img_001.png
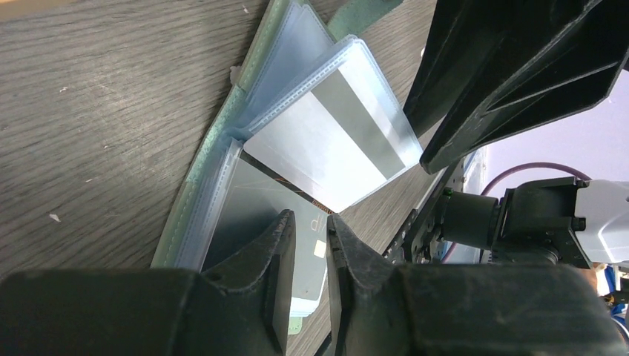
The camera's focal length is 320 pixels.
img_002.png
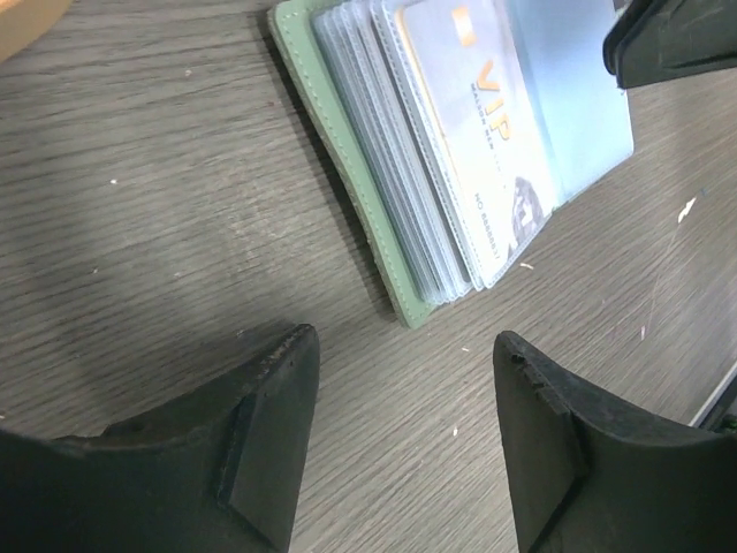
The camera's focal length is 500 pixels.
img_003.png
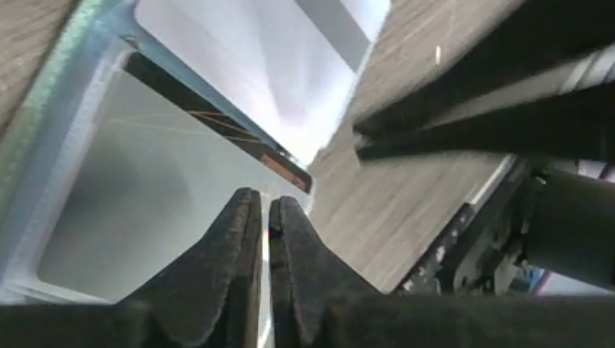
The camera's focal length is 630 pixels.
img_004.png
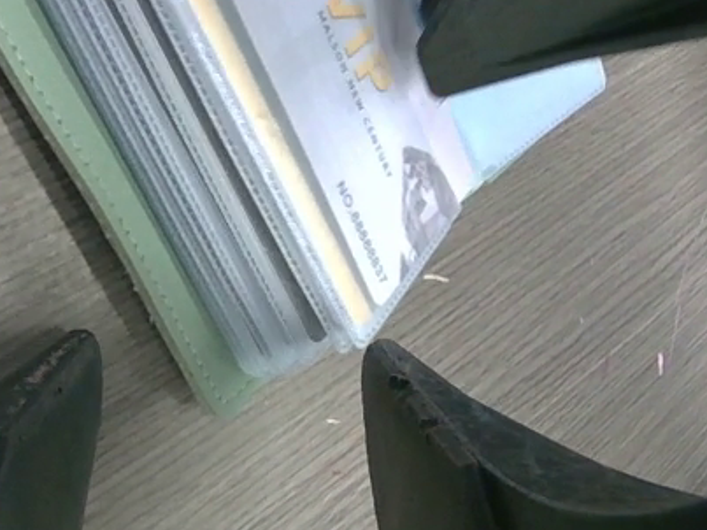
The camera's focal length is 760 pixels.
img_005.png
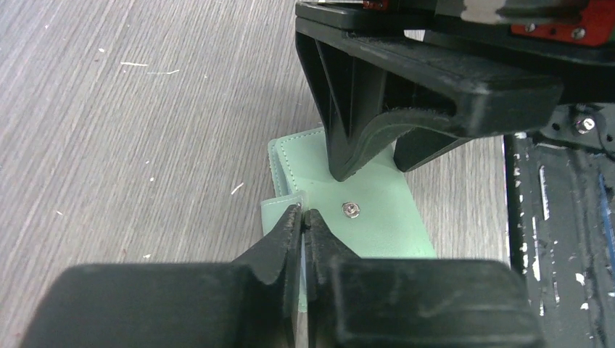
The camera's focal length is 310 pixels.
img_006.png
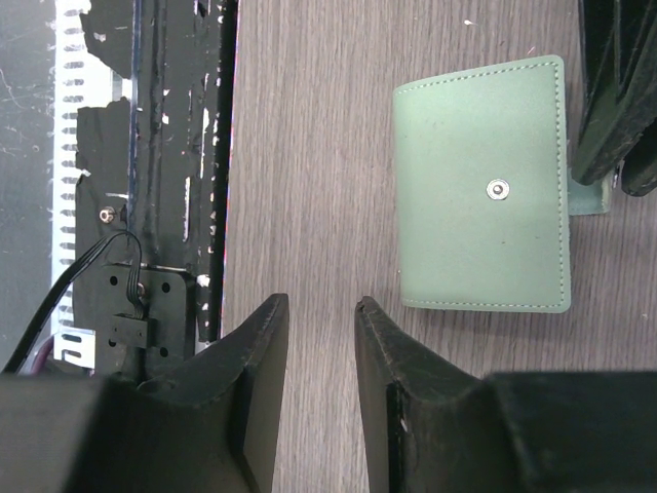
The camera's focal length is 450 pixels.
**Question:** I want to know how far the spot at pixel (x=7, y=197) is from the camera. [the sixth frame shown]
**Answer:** Roughly 31.4 cm.

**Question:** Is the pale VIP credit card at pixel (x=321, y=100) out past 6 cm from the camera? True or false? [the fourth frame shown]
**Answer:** True.

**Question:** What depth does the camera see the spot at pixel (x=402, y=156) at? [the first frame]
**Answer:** Roughly 16.7 cm.

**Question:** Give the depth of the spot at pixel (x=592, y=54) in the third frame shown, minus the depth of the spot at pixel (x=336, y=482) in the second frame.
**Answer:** -5.2 cm.

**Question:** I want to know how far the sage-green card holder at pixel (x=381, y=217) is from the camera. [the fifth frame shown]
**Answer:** Roughly 16.9 cm.

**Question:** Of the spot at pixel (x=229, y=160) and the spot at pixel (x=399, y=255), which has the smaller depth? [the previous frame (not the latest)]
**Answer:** The spot at pixel (x=399, y=255).

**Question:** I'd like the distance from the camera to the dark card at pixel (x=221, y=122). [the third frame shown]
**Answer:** Roughly 16.4 cm.

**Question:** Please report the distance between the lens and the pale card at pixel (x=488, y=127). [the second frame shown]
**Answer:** Roughly 16.2 cm.

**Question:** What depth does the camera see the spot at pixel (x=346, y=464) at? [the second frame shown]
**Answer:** Roughly 16.6 cm.

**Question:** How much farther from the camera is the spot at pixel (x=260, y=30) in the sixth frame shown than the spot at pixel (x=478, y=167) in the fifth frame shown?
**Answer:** 3.6 cm.

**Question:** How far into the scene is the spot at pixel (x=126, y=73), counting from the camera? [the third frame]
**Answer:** Roughly 13.7 cm.

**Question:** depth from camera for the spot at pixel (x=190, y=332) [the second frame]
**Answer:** Roughly 13.3 cm.

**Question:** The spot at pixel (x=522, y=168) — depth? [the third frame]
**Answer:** Roughly 38.3 cm.

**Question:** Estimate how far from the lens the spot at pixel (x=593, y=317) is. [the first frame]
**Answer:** Roughly 3.1 cm.

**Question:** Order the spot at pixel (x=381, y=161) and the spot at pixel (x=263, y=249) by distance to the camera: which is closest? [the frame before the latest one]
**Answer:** The spot at pixel (x=263, y=249).

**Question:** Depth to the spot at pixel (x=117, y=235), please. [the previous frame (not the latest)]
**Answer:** Roughly 17.3 cm.

